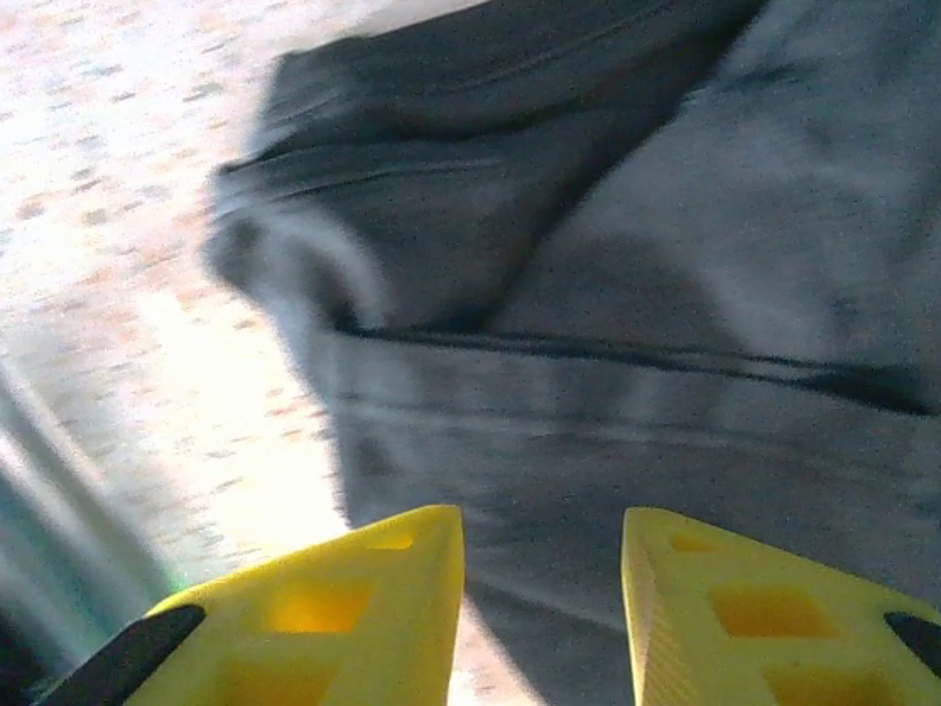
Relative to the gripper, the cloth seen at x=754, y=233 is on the right.
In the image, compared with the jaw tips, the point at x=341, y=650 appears lower.
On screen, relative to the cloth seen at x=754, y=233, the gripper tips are lower.
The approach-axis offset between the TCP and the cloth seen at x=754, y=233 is 9.5 centimeters.
